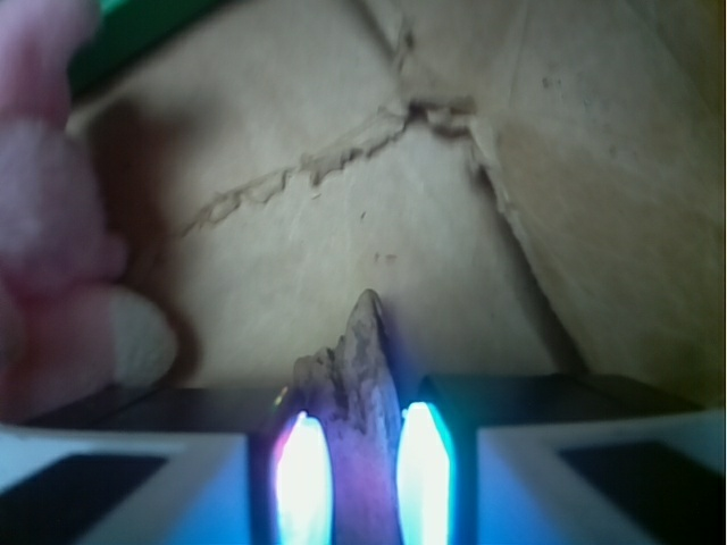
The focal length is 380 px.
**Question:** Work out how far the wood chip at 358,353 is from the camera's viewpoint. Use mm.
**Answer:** 73 millimeters

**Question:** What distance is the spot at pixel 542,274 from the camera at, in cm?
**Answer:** 6.7 centimeters

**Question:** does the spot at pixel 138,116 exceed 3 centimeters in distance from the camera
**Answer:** yes

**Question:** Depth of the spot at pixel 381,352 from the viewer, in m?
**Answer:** 0.072 meters

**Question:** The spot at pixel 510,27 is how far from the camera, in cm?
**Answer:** 7.0 centimeters

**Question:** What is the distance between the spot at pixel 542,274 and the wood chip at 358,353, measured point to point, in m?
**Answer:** 0.037 meters

